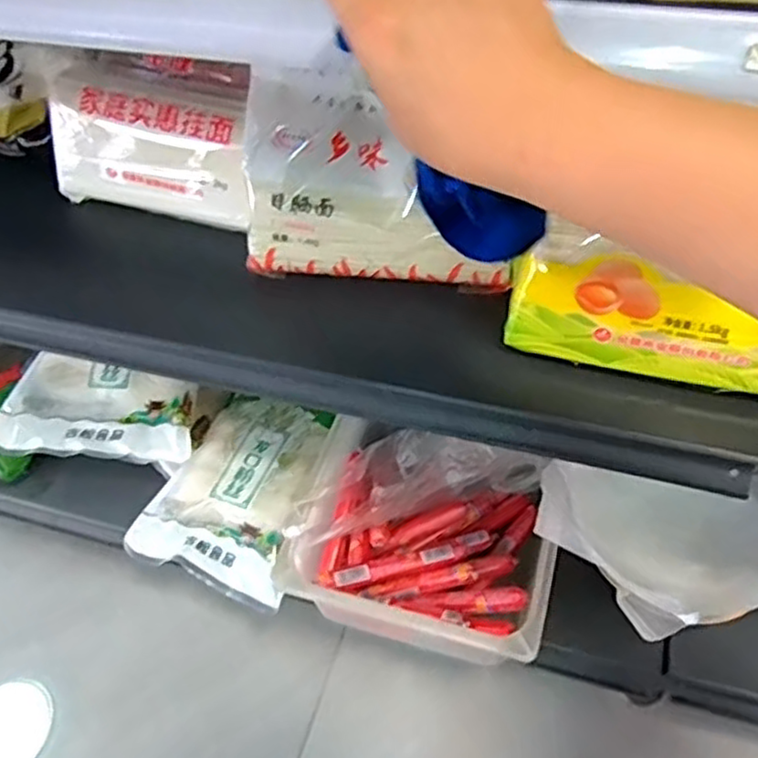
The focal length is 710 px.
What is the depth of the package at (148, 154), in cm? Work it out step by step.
Edge pixels: (52, 144), (241, 144)
Actual size ≈ 18.9 cm
Size in pixels = 241 - 52 = 189 px
Depth = focal length · actual size / size in pixels = 710 · 18.9 / 189 = 71.0 cm
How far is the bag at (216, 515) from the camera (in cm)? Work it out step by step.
Edge pixels: (287, 402), (230, 597)
Actual size ≈ 22.8 cm
Size in pixels = √((287 - 230)² + (597 - 402)²) = 203 px
Depth = focal length · actual size / size in pixels = 710 · 22.8 / 203 = 79.7 cm
